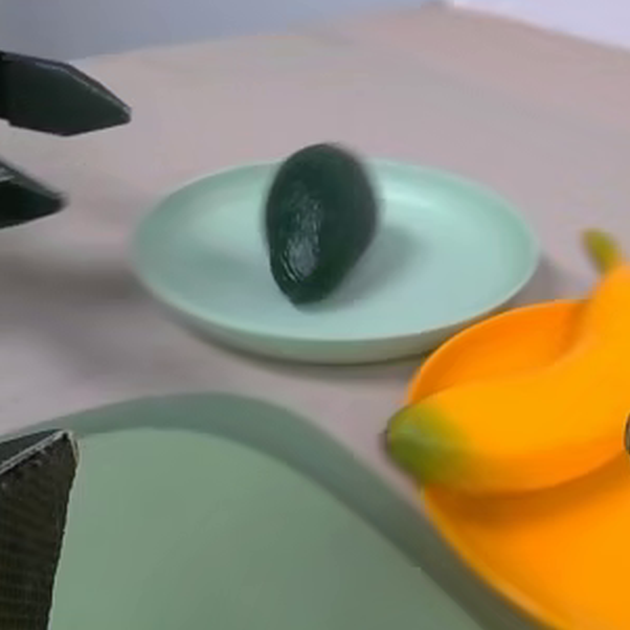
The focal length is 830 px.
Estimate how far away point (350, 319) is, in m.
0.36
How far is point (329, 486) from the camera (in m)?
0.28
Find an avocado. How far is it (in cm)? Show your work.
Pixel: (321, 210)
Endpoints: (321, 145), (321, 300)
Apparent size = 300 - 145 = 155 px
Physical size ~ 7.2 cm
Depth = focal length * physical size / apparent size = 830 * 7.2 / 155 = 38.6 cm
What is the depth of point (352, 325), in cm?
35.8
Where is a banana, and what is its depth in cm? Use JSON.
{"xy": [541, 430], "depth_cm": 25.2}
